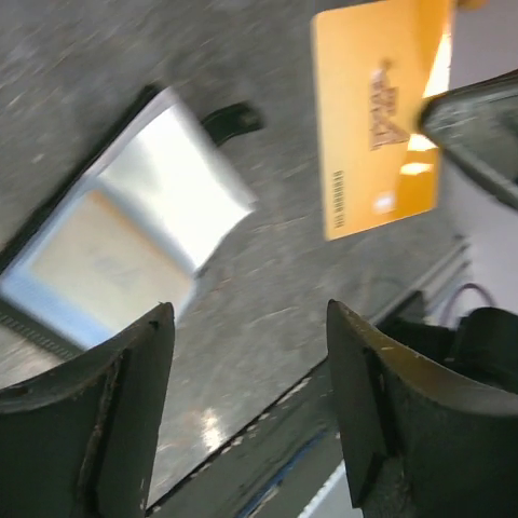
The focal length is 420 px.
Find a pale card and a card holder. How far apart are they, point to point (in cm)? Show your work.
Pale card: at (103, 259), depth ≈ 23.1 cm
Card holder: at (123, 243), depth ≈ 24.0 cm
Difference in the image plane ≈ 1.3 cm
Depth difference = 24.0 - 23.1 = 0.9 cm
Total distance = √(difference in the image plane² + depth difference²) = √(1.3² + 0.9²) = 1.6 cm
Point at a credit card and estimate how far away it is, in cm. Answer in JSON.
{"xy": [372, 109], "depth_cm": 16.1}
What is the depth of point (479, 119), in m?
0.170
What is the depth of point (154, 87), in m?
0.260
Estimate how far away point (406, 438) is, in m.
0.073
